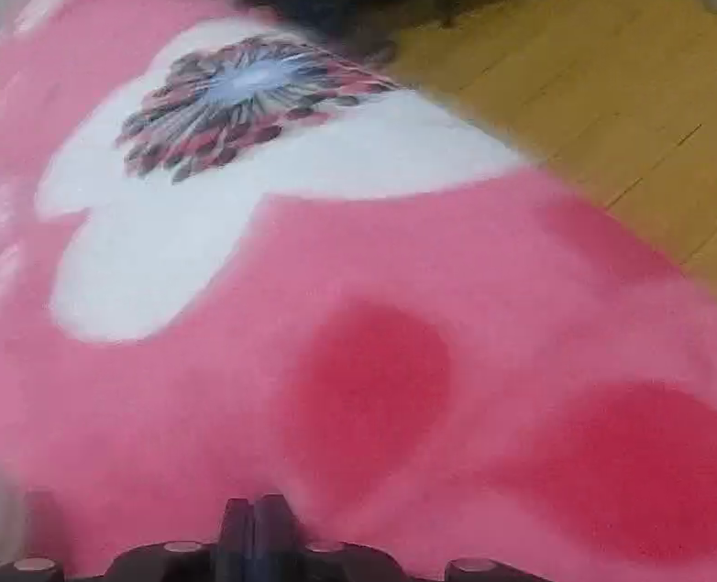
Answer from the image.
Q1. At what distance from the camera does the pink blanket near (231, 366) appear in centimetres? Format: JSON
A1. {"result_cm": 17.6}

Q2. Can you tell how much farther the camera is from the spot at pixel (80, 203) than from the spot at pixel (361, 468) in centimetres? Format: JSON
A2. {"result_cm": 15.0}

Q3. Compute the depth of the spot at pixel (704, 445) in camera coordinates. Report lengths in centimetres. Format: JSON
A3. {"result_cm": 11.6}

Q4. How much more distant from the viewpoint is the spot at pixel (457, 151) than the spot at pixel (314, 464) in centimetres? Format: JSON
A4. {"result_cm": 5.5}

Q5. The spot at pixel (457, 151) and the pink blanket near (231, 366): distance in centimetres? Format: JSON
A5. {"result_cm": 9.0}

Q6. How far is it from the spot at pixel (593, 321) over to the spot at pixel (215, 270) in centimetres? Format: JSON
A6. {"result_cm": 11.2}

